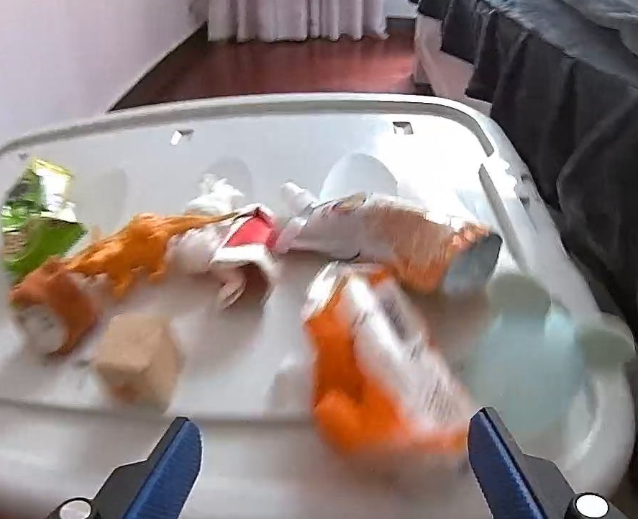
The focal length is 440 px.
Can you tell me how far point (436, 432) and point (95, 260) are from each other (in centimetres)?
22.4

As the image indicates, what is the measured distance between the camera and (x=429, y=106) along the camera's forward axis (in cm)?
46.5

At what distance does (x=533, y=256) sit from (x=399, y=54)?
5.675ft

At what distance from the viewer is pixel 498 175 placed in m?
0.36

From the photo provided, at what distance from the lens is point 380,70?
5.276ft

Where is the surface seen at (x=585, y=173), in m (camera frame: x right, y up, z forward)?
(0.203, 0.072, 0.294)

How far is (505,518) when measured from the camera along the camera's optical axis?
0.08 meters

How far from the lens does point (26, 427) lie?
8.15 inches

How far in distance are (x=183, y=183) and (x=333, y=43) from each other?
1778 millimetres

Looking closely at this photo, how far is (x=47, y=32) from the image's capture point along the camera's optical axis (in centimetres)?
83.5

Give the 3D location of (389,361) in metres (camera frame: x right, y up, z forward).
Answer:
(0.029, -0.042, 0.179)

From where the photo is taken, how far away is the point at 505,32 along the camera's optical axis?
48.2cm

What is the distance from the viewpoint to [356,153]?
400mm

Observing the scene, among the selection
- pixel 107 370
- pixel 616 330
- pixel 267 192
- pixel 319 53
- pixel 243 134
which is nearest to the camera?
pixel 616 330

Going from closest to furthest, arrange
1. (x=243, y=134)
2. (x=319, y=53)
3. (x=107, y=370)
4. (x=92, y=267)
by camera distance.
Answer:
(x=107, y=370) < (x=92, y=267) < (x=243, y=134) < (x=319, y=53)

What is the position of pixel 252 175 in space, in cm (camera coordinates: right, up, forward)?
(-5.8, 7.4, 38.0)

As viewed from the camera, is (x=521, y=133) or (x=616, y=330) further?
(x=521, y=133)

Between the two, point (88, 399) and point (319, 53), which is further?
point (319, 53)

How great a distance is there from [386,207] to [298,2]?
6.155ft

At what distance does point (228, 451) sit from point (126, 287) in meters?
0.14

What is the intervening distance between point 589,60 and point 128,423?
0.44 meters

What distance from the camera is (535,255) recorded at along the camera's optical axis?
0.29m

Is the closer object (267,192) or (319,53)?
(267,192)
